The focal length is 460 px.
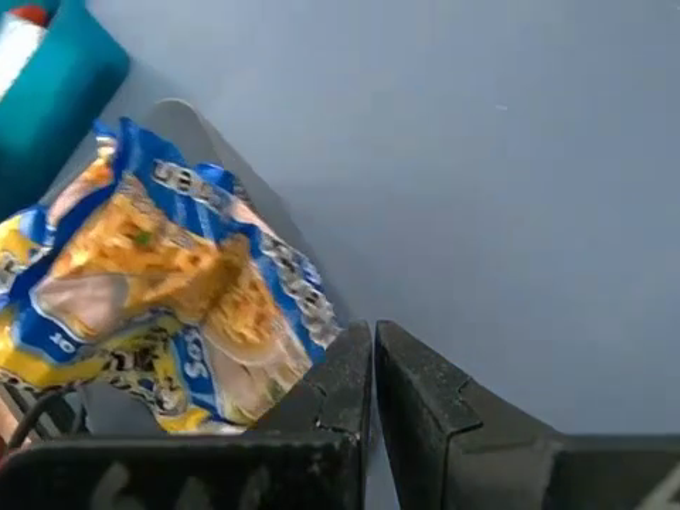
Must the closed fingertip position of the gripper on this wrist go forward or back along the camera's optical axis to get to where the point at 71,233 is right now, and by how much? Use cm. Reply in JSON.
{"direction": "forward", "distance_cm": 6.2}

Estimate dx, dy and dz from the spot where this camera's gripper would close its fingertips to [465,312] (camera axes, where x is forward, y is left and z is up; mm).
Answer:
(118, -54, -8)

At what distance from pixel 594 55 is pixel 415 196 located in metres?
0.114

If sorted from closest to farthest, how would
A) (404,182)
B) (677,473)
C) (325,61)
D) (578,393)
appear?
1. (677,473)
2. (578,393)
3. (404,182)
4. (325,61)

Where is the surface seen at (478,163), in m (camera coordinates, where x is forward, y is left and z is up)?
(0.243, -0.072, 0.048)

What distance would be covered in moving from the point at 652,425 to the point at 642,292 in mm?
57

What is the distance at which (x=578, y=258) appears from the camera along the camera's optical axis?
0.713ft

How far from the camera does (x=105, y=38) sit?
321mm

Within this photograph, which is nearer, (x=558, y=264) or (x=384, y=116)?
(x=558, y=264)

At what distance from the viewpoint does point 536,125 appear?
23.8 centimetres

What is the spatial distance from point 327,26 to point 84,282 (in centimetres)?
22.1

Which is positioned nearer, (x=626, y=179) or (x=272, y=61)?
(x=626, y=179)

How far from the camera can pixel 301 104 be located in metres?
0.287

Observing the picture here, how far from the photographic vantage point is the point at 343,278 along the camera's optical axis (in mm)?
252

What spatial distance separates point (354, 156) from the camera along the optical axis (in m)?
0.267

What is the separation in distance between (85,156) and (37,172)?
0.123ft

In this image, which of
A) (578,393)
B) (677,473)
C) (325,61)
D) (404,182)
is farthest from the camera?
(325,61)

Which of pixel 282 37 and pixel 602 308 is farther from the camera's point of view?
pixel 282 37

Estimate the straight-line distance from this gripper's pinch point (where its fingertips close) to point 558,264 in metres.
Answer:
0.147

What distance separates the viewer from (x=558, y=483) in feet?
0.119

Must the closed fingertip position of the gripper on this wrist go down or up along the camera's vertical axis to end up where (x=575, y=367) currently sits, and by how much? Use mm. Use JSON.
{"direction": "down", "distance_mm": 31}

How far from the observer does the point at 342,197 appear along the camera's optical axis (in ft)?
0.865

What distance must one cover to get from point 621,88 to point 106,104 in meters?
0.341

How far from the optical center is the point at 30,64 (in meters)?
0.289

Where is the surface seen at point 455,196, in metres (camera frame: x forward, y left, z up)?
(0.243, -0.060, 0.031)

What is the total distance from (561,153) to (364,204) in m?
0.103

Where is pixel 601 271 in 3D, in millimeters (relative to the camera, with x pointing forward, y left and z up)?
(213, -120, -7)
